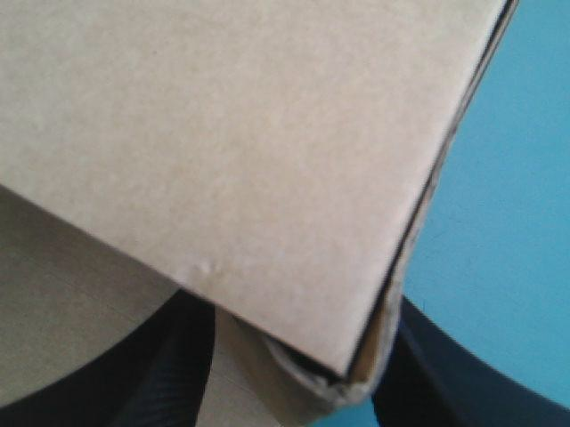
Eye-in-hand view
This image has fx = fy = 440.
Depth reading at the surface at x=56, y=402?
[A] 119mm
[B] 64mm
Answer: B
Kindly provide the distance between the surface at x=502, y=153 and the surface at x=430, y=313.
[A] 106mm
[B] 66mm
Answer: A
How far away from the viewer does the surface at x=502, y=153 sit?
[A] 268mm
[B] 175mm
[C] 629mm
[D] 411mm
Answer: A
